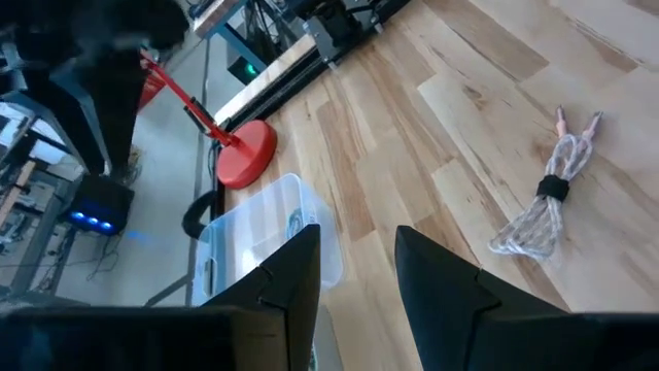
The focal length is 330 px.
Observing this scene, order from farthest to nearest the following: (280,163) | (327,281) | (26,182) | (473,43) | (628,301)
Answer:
(26,182) > (280,163) > (473,43) > (327,281) > (628,301)

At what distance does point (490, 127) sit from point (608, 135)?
0.360 feet

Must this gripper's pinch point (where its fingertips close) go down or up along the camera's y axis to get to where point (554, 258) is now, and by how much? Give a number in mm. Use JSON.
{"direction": "down", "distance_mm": 42}

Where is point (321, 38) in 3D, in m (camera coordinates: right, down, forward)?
(-0.020, -0.301, 0.665)

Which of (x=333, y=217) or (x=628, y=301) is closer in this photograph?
(x=628, y=301)

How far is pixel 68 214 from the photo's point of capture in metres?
3.138

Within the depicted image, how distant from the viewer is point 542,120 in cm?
35.4

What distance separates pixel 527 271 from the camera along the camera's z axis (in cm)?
29.8

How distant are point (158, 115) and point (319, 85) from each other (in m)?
4.588

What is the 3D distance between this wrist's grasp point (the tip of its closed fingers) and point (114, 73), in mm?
228

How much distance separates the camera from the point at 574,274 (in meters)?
0.276

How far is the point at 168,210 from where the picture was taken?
9.816 feet

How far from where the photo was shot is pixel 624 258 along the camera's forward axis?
10.31 inches

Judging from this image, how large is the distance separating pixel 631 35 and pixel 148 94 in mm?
517

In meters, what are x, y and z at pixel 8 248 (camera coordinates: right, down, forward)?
(-2.840, 0.525, 2.901)

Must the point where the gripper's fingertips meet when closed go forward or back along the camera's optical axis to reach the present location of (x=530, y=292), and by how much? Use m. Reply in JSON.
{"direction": "forward", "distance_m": 0.180}

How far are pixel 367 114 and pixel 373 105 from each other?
1.8cm

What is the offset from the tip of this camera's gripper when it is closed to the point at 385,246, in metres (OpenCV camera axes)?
(0.054, 0.050, 0.289)

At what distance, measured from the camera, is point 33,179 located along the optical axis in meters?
3.275

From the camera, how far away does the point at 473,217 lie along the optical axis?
13.80 inches

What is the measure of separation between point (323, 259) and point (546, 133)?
297 millimetres

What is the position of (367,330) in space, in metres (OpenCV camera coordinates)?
(0.038, 0.154, 0.364)

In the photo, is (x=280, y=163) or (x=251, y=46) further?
(x=251, y=46)

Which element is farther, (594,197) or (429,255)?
(594,197)

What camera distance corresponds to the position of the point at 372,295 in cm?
38.0

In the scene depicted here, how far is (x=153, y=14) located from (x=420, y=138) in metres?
0.332

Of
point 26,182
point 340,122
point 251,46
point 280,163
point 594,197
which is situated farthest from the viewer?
point 26,182
